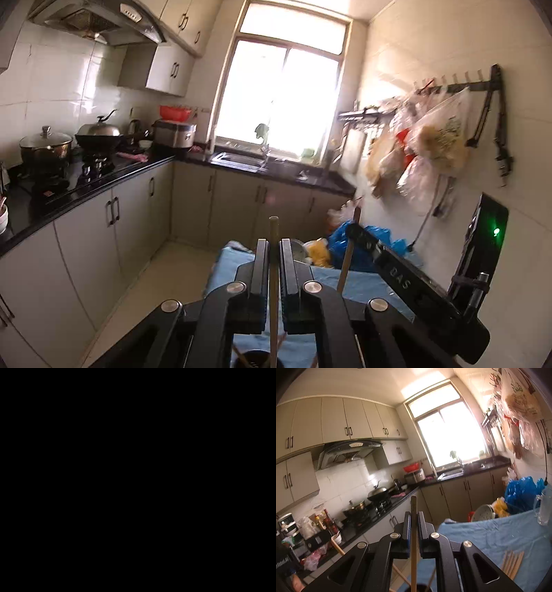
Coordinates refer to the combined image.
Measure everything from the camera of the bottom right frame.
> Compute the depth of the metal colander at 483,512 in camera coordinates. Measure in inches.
29.0 inches.
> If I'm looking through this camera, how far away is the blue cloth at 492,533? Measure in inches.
13.8 inches.
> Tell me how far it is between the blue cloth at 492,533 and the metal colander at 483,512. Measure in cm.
45.5 centimeters.
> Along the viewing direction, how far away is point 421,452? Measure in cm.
204.0 centimeters.
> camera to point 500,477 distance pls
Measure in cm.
100.7 centimeters.
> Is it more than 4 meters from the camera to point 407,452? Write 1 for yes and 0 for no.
0
